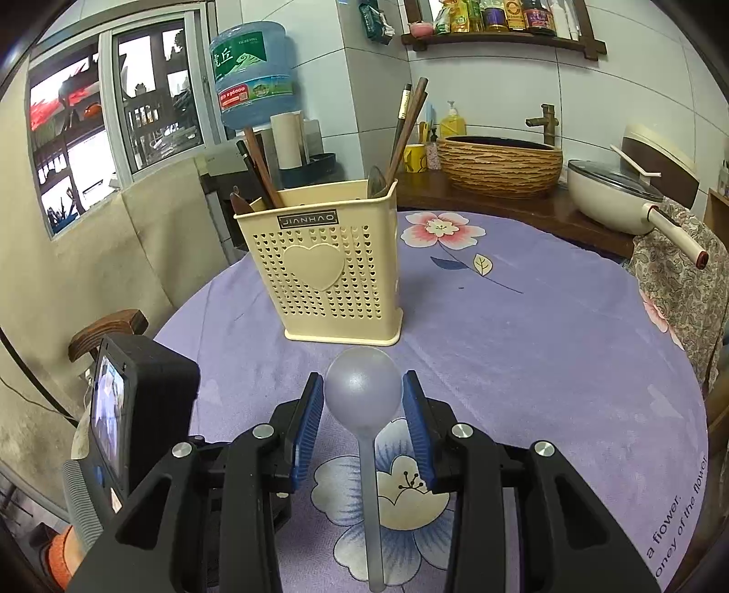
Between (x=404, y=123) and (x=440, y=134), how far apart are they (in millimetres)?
871

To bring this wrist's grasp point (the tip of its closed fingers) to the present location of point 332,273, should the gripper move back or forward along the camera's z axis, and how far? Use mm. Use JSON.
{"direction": "forward", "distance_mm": 115}

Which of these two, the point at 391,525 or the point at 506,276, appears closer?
the point at 391,525

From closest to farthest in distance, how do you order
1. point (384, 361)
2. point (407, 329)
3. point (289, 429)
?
point (289, 429), point (384, 361), point (407, 329)

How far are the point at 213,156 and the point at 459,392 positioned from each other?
0.985 metres

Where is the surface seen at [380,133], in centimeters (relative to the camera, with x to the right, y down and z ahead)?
(5.5, -58.8, 82.0)

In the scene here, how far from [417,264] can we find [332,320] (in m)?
0.180

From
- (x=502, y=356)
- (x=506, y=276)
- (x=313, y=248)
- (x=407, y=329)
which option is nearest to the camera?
(x=313, y=248)

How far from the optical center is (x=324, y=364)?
28.0 centimetres

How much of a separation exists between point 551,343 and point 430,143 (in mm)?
919

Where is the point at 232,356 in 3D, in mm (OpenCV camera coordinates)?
(-158, 58, 305)

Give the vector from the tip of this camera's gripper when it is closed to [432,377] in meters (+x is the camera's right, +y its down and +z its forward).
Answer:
(0.062, 0.029, 0.119)

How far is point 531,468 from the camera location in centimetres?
6.0

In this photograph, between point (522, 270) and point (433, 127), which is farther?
point (433, 127)

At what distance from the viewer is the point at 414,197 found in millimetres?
703

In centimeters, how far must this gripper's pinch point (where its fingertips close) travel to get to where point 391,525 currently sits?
11.7

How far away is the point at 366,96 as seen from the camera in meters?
0.710

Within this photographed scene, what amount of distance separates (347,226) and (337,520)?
220mm

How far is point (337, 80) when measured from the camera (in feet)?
2.135

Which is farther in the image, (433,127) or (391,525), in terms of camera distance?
(433,127)

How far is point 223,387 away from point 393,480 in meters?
0.200

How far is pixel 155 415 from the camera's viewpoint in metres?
0.072

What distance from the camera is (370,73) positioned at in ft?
2.234

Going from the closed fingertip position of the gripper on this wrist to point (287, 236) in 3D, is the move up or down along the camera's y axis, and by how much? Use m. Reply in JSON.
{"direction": "up", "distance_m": 0.097}

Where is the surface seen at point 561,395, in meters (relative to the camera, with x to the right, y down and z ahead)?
(0.178, 0.079, 0.198)

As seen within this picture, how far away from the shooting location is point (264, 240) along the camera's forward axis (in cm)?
23.5

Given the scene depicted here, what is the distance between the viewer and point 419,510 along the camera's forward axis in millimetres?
156
